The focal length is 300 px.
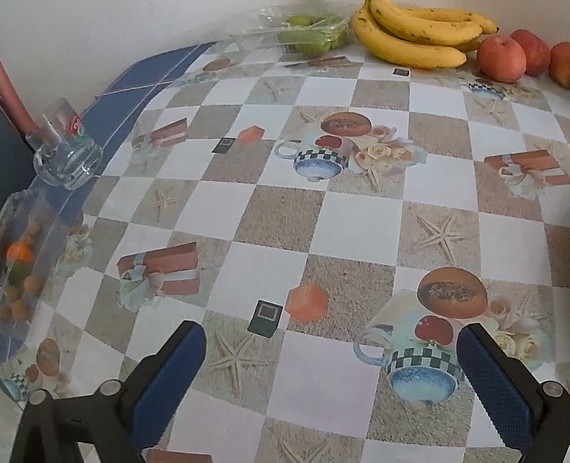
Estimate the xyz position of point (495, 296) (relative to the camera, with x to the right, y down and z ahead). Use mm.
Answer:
(151, 48, 177)

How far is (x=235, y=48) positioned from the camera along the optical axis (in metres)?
0.490

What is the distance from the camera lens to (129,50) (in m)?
0.614

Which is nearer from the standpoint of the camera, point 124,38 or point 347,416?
point 347,416

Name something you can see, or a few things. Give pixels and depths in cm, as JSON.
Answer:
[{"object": "bench", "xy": [353, 223], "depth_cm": 23.8}]

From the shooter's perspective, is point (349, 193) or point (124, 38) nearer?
point (349, 193)

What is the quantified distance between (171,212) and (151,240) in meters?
0.035

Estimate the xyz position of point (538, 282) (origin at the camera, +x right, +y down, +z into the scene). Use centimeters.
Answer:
(19.3, 4.0, 17.1)

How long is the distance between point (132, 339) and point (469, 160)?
0.347 meters

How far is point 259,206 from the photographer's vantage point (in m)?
0.269

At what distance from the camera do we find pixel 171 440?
17.4cm

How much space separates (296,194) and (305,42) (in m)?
0.268

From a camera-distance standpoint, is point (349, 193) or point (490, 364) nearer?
point (490, 364)

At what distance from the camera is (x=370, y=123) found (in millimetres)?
297

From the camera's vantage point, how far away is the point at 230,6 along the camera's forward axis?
18.75 inches

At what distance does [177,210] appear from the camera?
290mm

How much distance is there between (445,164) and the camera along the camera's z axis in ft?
0.816

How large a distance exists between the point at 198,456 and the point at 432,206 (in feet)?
0.878
